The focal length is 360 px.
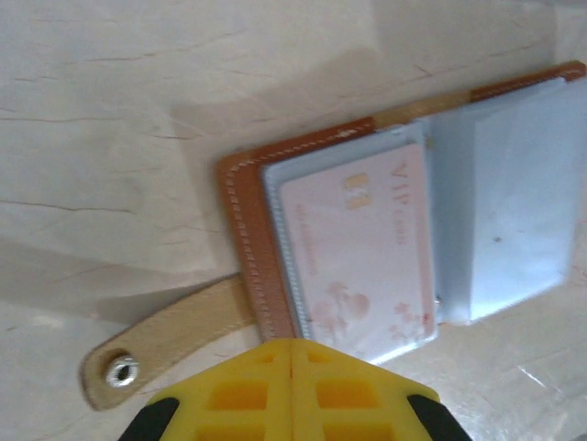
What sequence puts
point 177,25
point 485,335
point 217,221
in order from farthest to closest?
point 485,335, point 217,221, point 177,25

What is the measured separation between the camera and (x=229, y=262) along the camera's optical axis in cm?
12.5

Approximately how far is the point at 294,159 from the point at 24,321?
0.314 ft

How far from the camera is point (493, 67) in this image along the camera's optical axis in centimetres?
14.2

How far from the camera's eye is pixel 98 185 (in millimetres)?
103

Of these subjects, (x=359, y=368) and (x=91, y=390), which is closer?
(x=359, y=368)

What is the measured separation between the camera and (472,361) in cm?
19.3

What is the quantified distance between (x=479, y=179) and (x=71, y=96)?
140mm

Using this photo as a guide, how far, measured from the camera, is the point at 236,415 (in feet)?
0.190

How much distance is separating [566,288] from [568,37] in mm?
135

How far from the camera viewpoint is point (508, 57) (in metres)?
0.143

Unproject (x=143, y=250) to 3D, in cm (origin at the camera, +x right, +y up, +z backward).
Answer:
(-4.6, -0.9, -11.3)

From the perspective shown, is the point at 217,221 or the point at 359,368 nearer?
the point at 359,368

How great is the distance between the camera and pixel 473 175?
13.8 centimetres

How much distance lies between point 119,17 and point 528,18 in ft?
0.493

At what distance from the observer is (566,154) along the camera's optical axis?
153mm

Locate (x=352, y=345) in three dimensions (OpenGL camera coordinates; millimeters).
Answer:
(26, -49, -143)

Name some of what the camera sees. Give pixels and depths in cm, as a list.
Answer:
- pale pink credit card (359, 253): 13.2 cm
